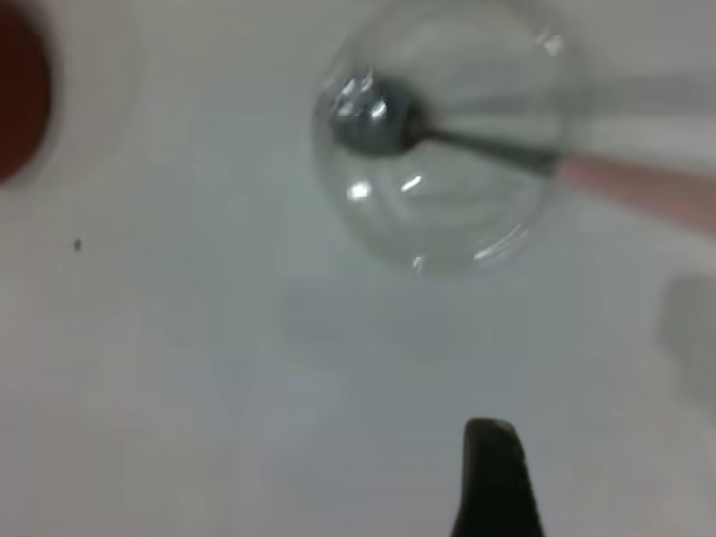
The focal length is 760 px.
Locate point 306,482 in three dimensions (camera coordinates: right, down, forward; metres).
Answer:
(-0.020, 0.084, 0.301)

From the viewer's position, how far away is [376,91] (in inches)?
10.32

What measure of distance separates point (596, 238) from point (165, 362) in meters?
0.190

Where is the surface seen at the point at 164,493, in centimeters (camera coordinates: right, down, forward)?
(-8.6, 10.0, 34.2)

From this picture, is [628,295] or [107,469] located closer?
[628,295]

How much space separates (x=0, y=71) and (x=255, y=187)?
0.377ft

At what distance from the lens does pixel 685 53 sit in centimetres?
21.8

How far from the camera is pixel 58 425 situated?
14.72 inches

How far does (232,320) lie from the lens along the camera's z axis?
1.021 ft

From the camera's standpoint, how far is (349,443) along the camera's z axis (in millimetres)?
289

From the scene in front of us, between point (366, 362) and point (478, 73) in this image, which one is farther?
point (366, 362)

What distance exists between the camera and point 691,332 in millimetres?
224

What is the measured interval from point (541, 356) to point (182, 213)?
6.23 inches

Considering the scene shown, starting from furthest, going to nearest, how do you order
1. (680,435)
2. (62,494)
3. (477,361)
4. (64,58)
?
(62,494)
(64,58)
(477,361)
(680,435)

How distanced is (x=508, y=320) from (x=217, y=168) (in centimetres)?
13.2

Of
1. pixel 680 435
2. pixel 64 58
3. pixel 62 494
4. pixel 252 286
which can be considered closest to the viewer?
pixel 680 435

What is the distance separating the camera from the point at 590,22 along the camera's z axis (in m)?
0.230

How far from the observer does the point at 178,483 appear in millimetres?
337

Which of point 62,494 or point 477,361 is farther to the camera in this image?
point 62,494

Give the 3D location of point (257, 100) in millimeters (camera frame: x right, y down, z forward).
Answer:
(-38, -64, 293)

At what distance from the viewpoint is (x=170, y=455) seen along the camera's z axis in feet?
1.107

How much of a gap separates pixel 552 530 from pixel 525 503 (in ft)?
0.556

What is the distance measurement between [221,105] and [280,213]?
0.050 metres
